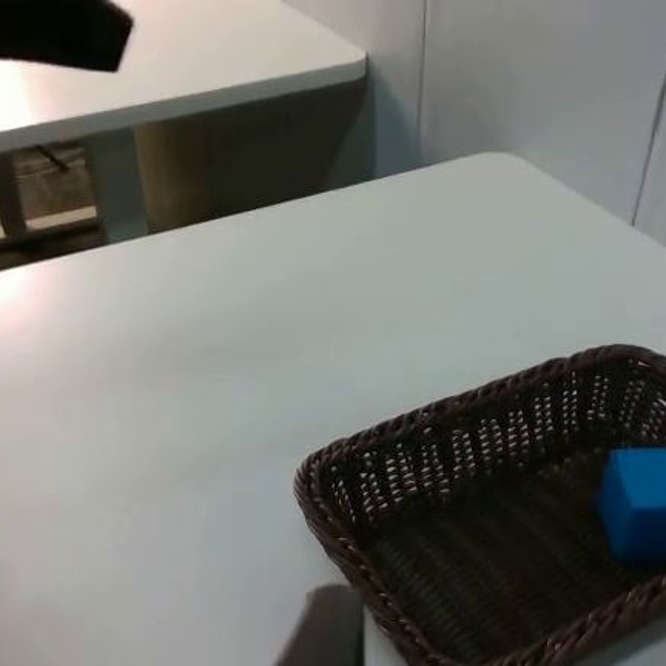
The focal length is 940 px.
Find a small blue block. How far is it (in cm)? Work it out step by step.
Pixel: (654, 500)
Endpoints: (656, 449), (656, 563)
Apparent size = 563 - 449 = 114 px
Real size: about 7.1 cm
Depth = focal length * real size / apparent size = 940 * 7.1 / 114 = 58.5 cm
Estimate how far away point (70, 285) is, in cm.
84.9
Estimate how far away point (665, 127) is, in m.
0.889
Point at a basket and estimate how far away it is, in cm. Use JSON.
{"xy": [452, 509], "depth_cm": 63.3}
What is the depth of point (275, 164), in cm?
164.4
